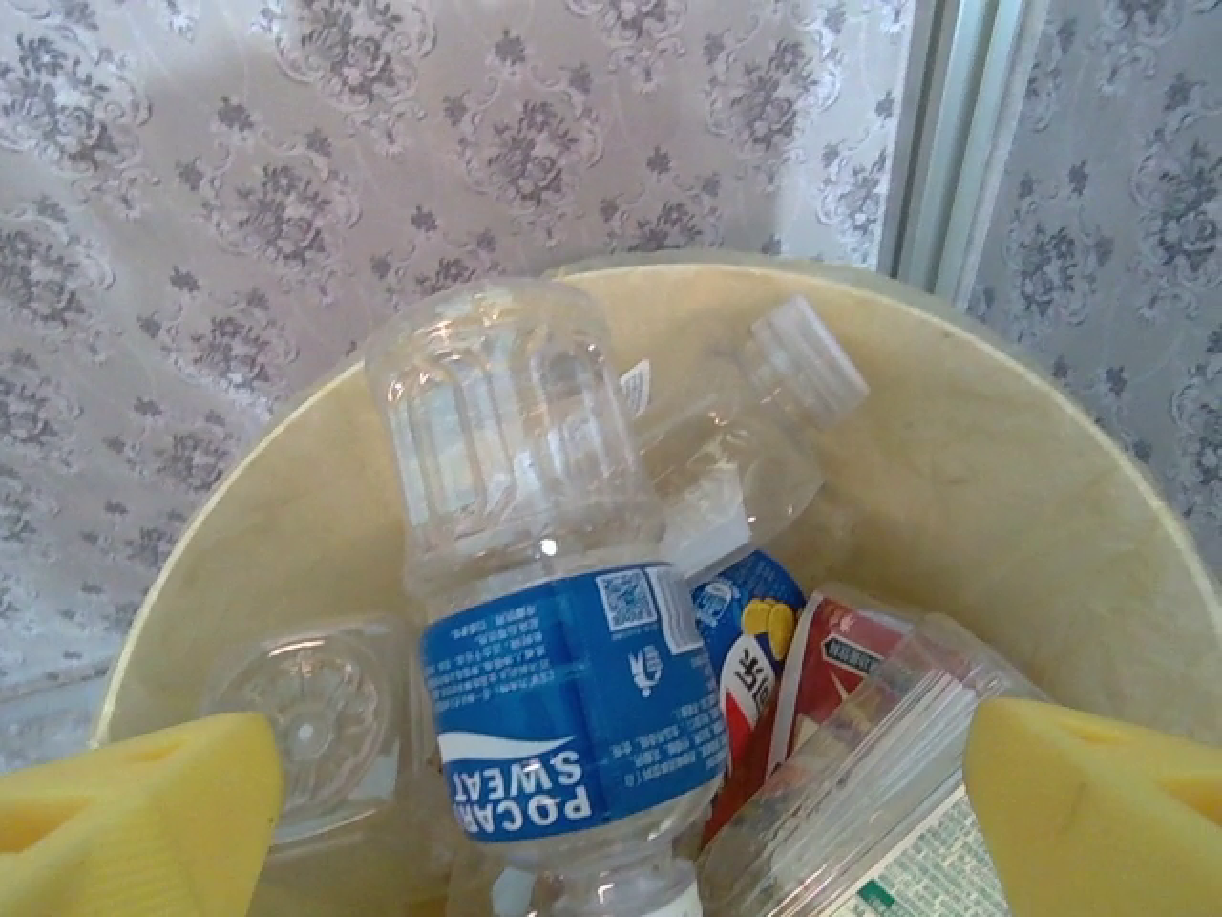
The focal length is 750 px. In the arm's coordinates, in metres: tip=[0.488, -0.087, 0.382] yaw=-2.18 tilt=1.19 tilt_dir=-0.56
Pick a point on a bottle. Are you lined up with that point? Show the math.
Bottle: at (566, 663)
Spot straight below the gripper: (672, 890)
Gap right in the image ≈ -0.015 m
Gap up in the image ≈ 0.032 m
Image right, in the arm's axes = (cos(yaw), sin(yaw)) = (cos(-2.18), sin(-2.18)) = (-0.572, -0.820)
Image up, in the arm's axes = (-sin(yaw), cos(yaw)) = (0.820, -0.572)
Move = gap right × image right + gap up × image up = -0.015 × (-0.572, -0.820) + 0.032 × (0.820, -0.572) = (0.035, -0.006) m
Target = tip + move = (0.488, -0.087) + (0.035, -0.006) = (0.523, -0.093) m
Length of the move = √(0.035² + (-0.006)²) = 0.036 m
Lined up (within 0.02 m)? 0.036 ≥ 0.02, so no
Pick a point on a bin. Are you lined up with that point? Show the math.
Bin: at (1007, 516)
Spot straight below the gripper: (672, 890)
Gap right in the image ≈ 0.108 m
Gap up in the image ≈ 0.105 m
Image right, in the arm's axes = (cos(yaw), sin(yaw)) = (cos(-2.18), sin(-2.18)) = (-0.572, -0.820)
Image up, in the arm's axes = (-sin(yaw), cos(yaw)) = (0.820, -0.572)
Move = gap right × image right + gap up × image up = 0.108 × (-0.572, -0.820) + 0.105 × (0.820, -0.572) = (0.024, -0.149) m
Target = tip + move = (0.488, -0.087) + (0.024, -0.149) = (0.512, -0.236) m
Length of the move = √(0.024² + (-0.149)²) = 0.151 m
Lined up (within 0.02 m)? 0.151 ≥ 0.02, so no
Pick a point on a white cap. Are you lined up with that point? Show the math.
White cap: at (804, 352)
Spot straight below the gripper: (672, 890)
Gap right in the image ≈ 0.050 m
Gap up in the image ≈ 0.138 m
Image right, in the arm's axes = (cos(yaw), sin(yaw)) = (cos(-2.18), sin(-2.18)) = (-0.572, -0.820)
Image up, in the arm's axes = (-sin(yaw), cos(yaw)) = (0.820, -0.572)
Move = gap right × image right + gap up × image up = 0.050 × (-0.572, -0.820) + 0.138 × (0.820, -0.572) = (0.085, -0.120) m
Target = tip + move = (0.488, -0.087) + (0.085, -0.120) = (0.573, -0.207) m
Length of the move = √(0.085² + (-0.120)²) = 0.147 m
Lined up (within 0.02 m)? 0.147 ≥ 0.02, so no
